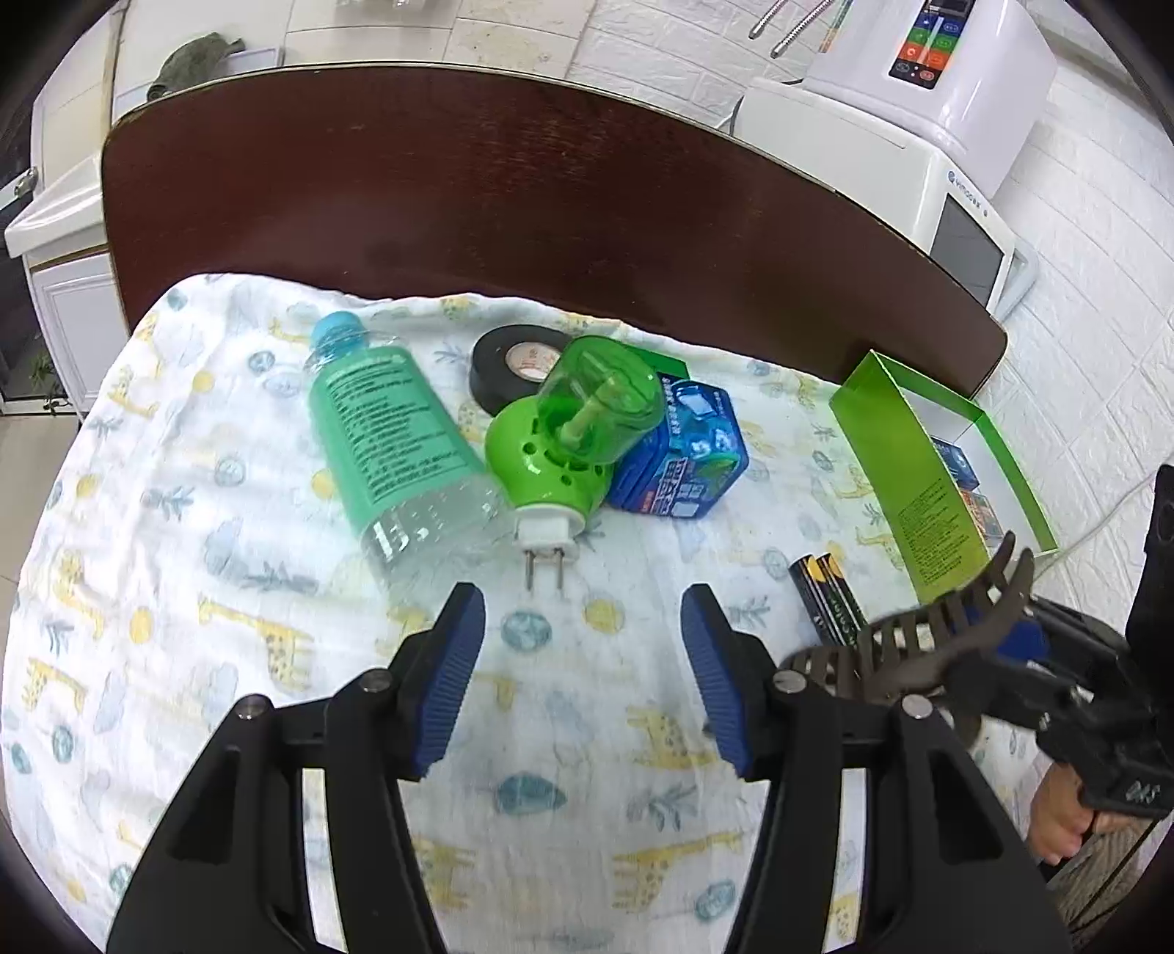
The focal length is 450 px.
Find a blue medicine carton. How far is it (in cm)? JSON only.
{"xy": [682, 465], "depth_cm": 19.4}
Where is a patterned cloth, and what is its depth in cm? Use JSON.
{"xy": [593, 704], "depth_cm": 16.1}
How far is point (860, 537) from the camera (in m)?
0.27
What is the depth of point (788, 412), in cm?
33.3
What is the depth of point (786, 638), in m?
0.21
